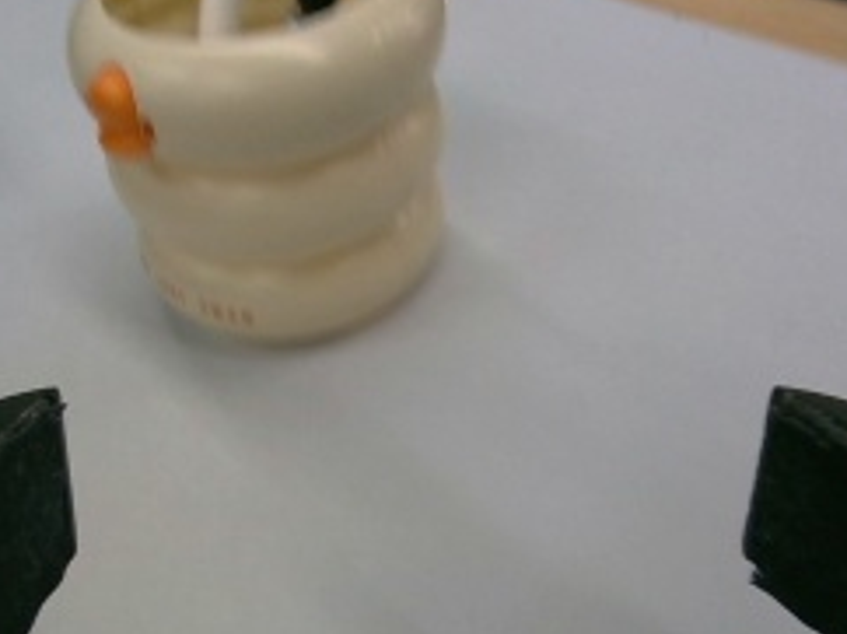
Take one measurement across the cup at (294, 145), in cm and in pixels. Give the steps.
True size ≈ 9.1 cm
Edges: (103, 145), (439, 145)
Size in pixels = 439 - 103 = 336 px
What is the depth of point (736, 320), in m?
0.24
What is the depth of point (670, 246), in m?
0.26
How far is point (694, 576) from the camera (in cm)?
18.6
